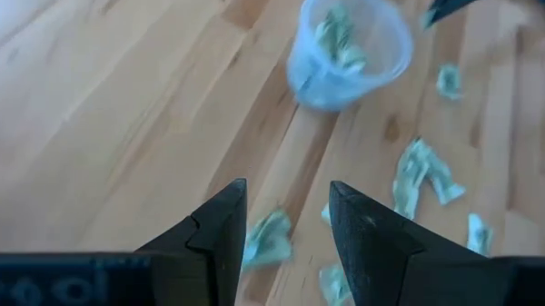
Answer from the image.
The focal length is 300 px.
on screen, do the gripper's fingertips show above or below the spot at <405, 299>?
Above
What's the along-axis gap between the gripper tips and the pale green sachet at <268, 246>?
~11.0 cm
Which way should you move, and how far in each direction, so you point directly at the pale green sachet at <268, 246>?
Left 0.8 cm / down 11.1 cm
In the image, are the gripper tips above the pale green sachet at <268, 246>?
Yes
